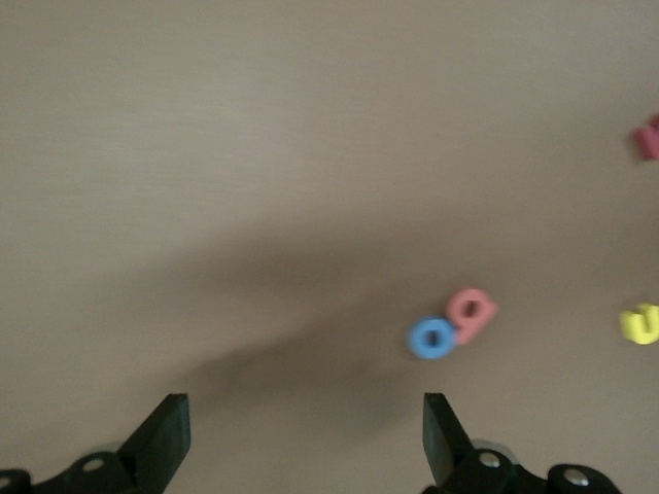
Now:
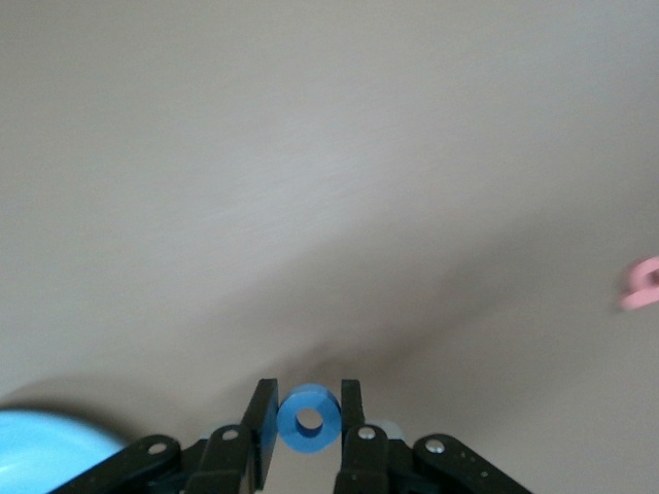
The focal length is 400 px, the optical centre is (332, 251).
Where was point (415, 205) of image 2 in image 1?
[229, 155]
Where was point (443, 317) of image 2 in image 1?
[241, 283]
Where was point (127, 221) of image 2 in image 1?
out of view
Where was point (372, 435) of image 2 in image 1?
on the gripper
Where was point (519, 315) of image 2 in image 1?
[322, 292]
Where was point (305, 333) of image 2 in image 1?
[77, 278]
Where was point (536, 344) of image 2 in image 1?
[335, 324]
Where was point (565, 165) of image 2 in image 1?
[396, 146]
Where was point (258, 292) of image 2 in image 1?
[22, 221]
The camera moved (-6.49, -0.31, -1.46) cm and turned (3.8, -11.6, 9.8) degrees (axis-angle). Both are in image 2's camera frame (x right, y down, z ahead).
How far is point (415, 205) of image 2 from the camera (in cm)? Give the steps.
Same point in image 1: (229, 155)
Lens distortion: small
With the camera's turn undone = (229, 155) rotated by (-3.8, 11.6, -9.8) degrees = (301, 197)
Parallax in x = 301 - 415 = -114 px
Pixels from centre = 301 - 332 = -31 px
Depth = (focal length * move right - pixels from centre * move ahead) / parallax = (400 * (-6.49) - (-31) * (-1.46)) / (-114) = (-2596 - 45.26) / (-114) = -2641.26 / (-114) = 23.2 cm
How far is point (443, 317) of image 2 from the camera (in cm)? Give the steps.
Same point in image 1: (241, 283)
Lens distortion: small
With the camera's turn undone = (241, 283) rotated by (-3.8, 11.6, -9.8) degrees = (332, 317)
Parallax in x = 332 - 443 = -111 px
Pixels from centre = 332 - 332 = 0 px
Depth = (focal length * move right - pixels from centre * move ahead) / parallax = (400 * (-6.49) - 0 * (-1.46)) / (-111) = (-2596 - 0) / (-111) = -2596 / (-111) = 23.4 cm
